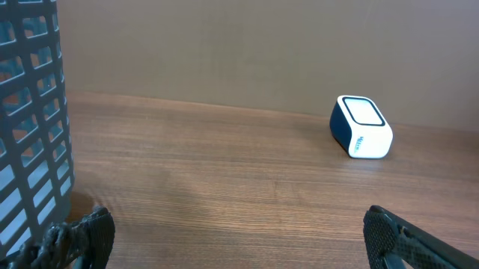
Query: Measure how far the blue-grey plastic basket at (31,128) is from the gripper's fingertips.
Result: 195 mm
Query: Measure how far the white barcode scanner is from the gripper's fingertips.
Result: 432 mm
